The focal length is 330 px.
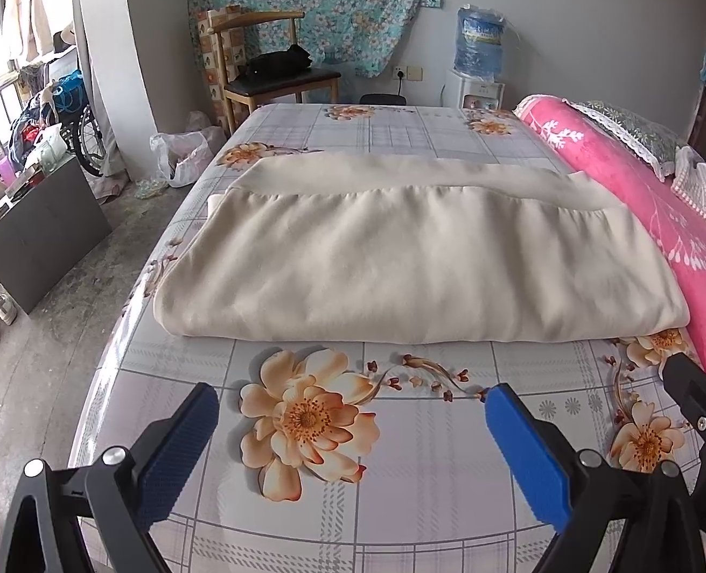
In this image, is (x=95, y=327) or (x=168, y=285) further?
(x=95, y=327)

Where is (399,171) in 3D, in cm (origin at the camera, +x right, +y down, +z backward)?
(4.8, -12.0, -32.9)

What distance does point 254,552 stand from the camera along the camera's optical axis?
14.2cm

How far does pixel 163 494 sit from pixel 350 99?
1.88 meters

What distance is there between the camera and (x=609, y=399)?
7.82 inches

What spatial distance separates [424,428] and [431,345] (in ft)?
0.22

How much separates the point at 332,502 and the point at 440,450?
75 millimetres

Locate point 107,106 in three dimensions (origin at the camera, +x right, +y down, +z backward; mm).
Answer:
(-1182, -891, -1098)

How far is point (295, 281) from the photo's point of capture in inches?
9.97

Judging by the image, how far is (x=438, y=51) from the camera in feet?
4.84

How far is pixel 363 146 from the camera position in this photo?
1.544 feet

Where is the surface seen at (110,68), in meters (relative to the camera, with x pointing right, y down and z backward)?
(-1.105, -1.022, -0.958)

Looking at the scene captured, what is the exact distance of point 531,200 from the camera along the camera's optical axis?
0.970 ft

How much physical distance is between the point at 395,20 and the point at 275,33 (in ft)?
2.11

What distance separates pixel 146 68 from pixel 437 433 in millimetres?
1696

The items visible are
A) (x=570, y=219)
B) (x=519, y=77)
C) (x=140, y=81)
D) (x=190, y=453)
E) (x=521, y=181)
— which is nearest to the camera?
(x=190, y=453)

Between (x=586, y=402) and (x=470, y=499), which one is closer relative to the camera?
(x=470, y=499)

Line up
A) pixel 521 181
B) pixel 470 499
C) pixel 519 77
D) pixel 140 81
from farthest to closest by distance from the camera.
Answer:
pixel 519 77 > pixel 140 81 > pixel 521 181 > pixel 470 499

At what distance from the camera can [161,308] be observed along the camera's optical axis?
0.24 m

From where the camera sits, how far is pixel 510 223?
0.27 m

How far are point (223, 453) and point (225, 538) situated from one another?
2.31 inches

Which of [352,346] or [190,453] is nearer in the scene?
[190,453]

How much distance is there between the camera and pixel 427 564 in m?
0.14
